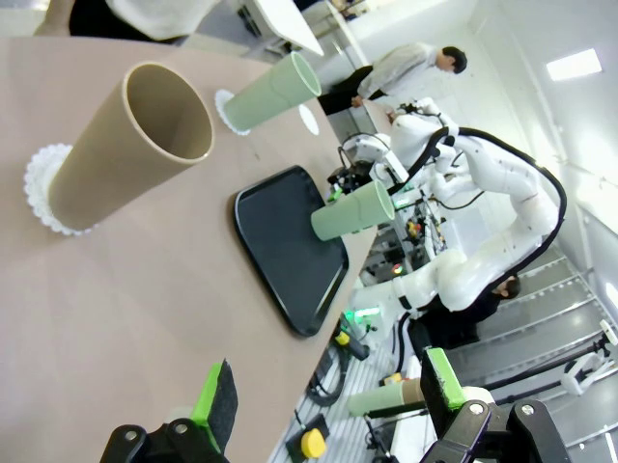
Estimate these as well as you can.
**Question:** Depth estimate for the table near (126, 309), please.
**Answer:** I'd estimate 0.310 meters.

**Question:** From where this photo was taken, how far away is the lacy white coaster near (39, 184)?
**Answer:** 0.259 meters or so.

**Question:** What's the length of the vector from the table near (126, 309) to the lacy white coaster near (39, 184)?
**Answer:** Roughly 0.150 meters in a straight line.

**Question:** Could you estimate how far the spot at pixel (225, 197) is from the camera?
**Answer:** It's 0.515 meters away.

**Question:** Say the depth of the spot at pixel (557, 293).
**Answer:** Somewhere near 3.516 meters.

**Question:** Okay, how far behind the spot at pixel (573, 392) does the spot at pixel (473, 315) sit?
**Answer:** Just about 1.743 meters.

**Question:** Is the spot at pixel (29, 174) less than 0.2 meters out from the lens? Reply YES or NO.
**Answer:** NO

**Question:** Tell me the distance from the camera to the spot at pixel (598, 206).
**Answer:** The spot at pixel (598, 206) sits about 2.592 meters away.

